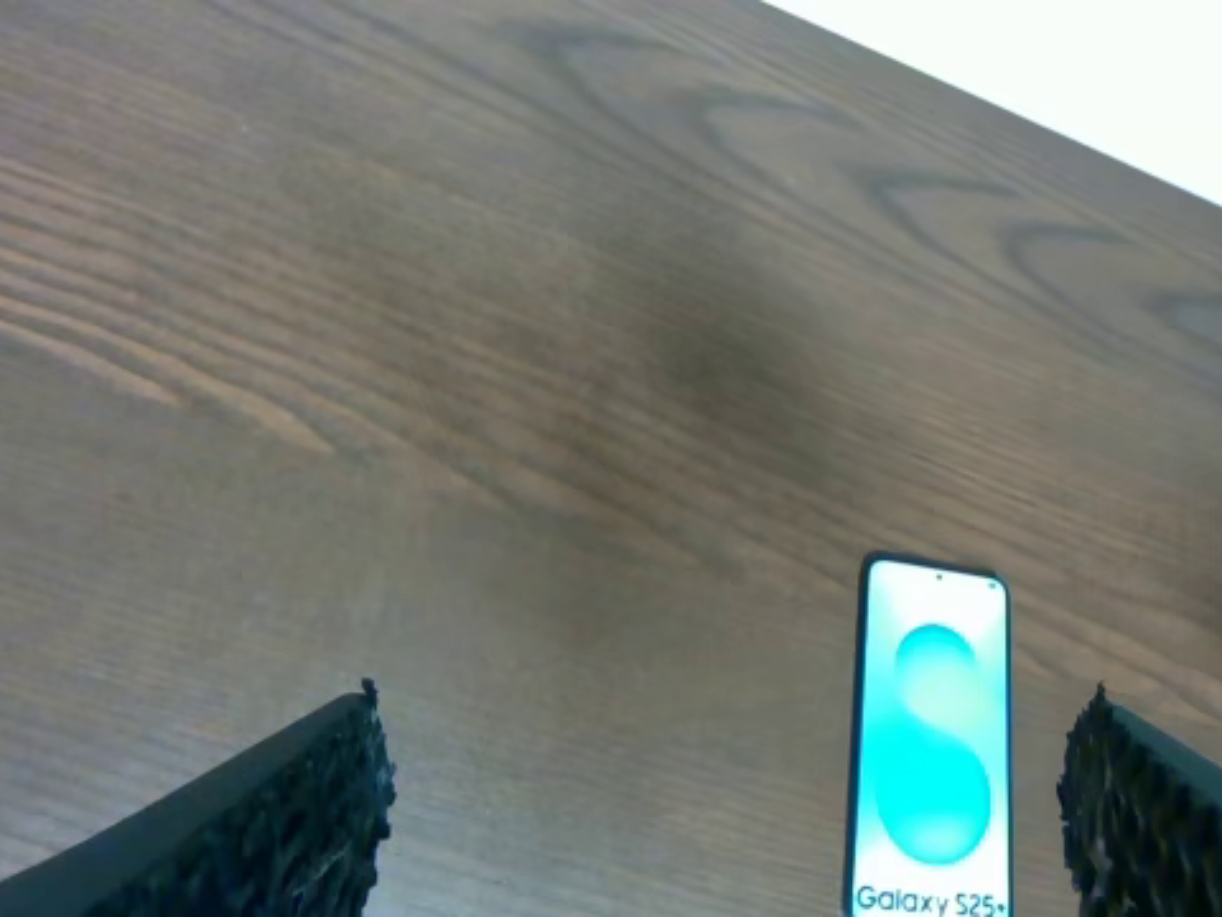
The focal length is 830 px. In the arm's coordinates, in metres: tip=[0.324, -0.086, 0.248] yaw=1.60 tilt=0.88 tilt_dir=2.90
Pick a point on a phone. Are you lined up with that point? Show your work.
Phone: at (930, 750)
Spot straight below the gripper: (535, 778)
Error right in the image ≈ 0.168 m
Error up in the image ≈ 0.013 m
Image right, in the arm's axes = (cos(yaw), sin(yaw)) = (cos(1.60), sin(1.60)) = (-0.029, 1.000)
Image up, in the arm's axes = (-sin(yaw), cos(yaw)) = (-1.000, -0.029)
Move = error right × image right + error up × image up = 0.168 × (-0.029, 1.000) + 0.013 × (-1.000, -0.029) = (-0.018, 0.168) m
New position = tip + move = (0.324, -0.086) + (-0.018, 0.168) = (0.306, 0.082) m
Length of the move = √((-0.018)² + 0.168²) = 0.169 m
Lined up (within 0.02 m)? 0.169 ≥ 0.02, so no
